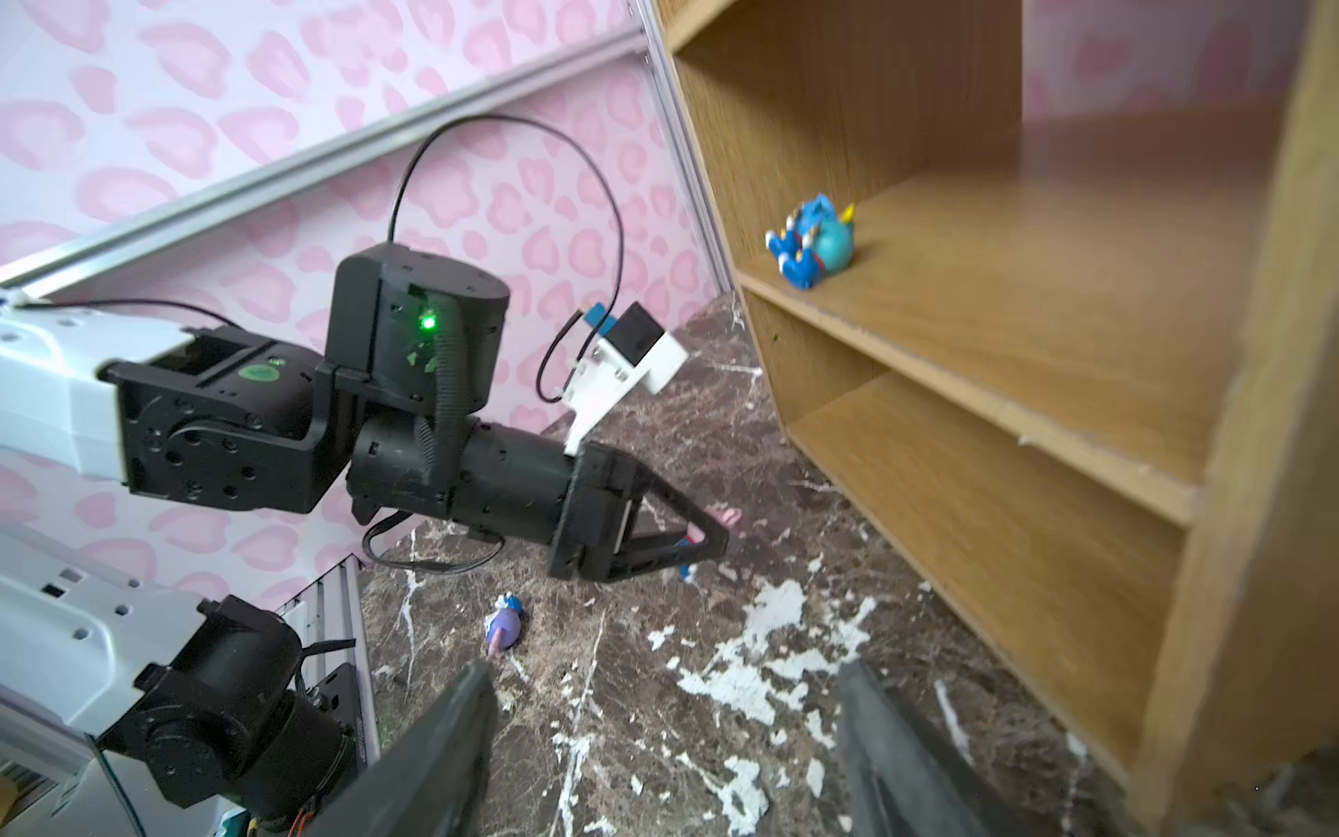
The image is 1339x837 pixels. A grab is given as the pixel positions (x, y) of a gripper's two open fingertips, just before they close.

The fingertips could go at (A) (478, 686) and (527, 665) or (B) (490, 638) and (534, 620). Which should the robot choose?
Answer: B

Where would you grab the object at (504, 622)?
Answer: [[478, 671], [540, 593]]

